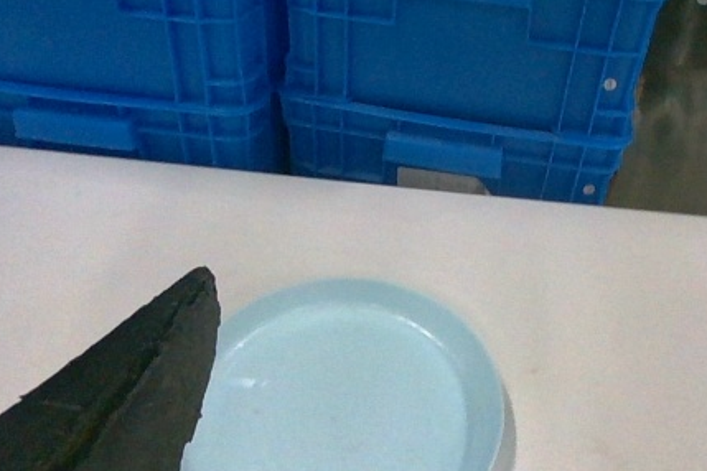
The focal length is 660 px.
Question: Shift needed to aim at the tray at [348, 402], excluding any forward motion?
Options: 6.1 centimetres to the right and 25.6 centimetres down | 6.1 centimetres to the left and 25.6 centimetres up | 6.1 centimetres to the right and 25.6 centimetres up | 6.1 centimetres to the left and 25.6 centimetres down
Answer: 6.1 centimetres to the left and 25.6 centimetres down

Question: Is the tray at [348, 402] still farther away than 30 centimetres along the line the tool tip is pointing?
Options: Yes | No
Answer: No

